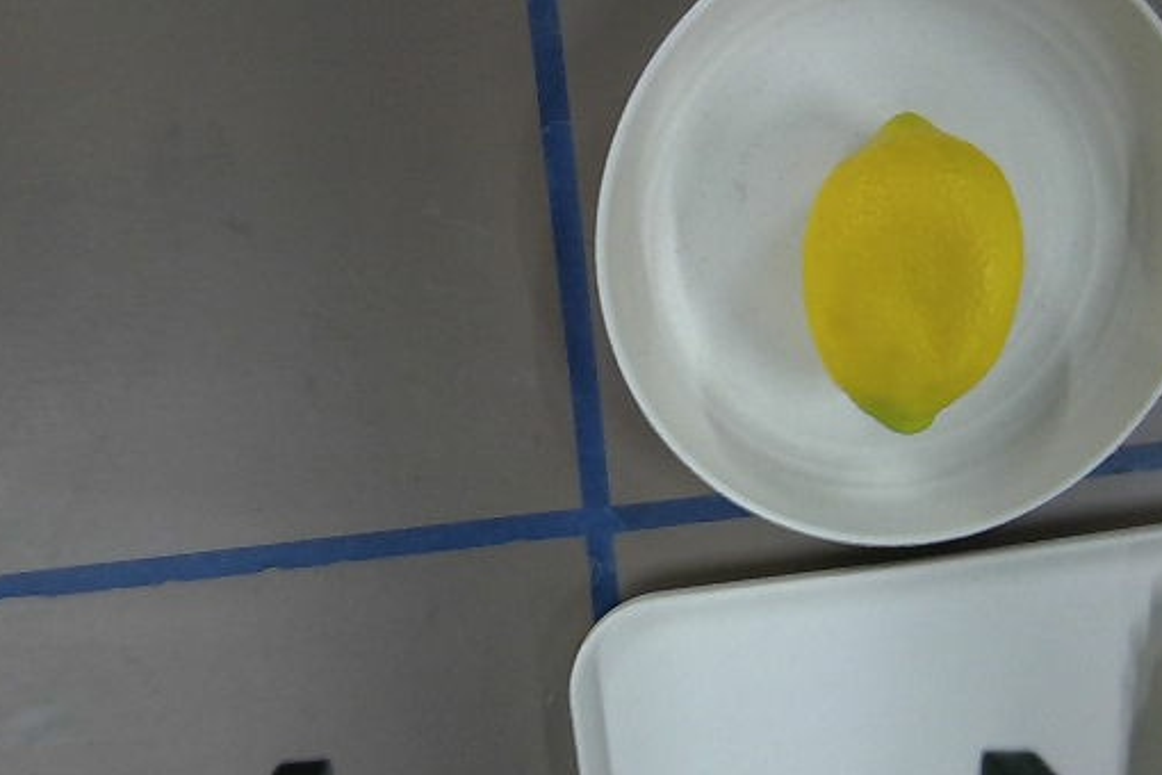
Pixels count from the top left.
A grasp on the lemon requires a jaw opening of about 71 mm.
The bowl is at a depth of 337 mm.
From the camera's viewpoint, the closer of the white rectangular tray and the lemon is the lemon.
